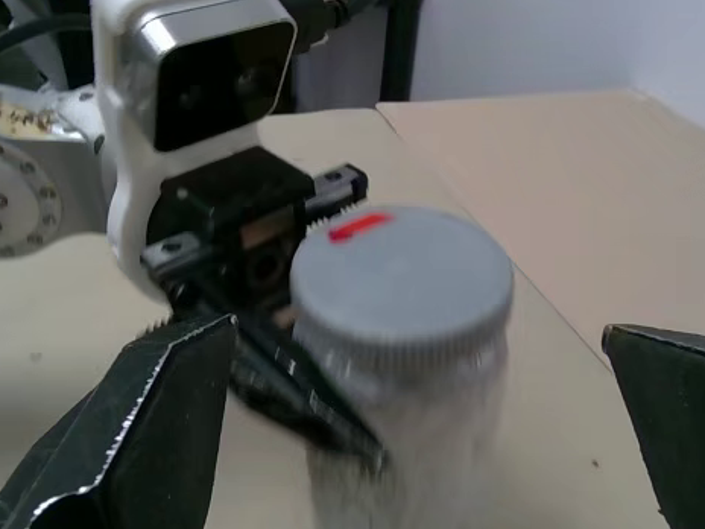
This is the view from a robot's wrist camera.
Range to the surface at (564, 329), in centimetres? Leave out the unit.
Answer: 41.7
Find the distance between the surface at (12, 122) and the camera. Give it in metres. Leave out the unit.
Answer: 0.232
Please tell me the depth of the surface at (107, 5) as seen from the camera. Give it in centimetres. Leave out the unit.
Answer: 15.0
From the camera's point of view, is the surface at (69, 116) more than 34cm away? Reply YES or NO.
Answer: NO
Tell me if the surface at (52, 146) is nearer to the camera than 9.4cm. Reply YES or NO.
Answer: NO
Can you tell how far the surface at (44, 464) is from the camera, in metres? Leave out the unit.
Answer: 0.061
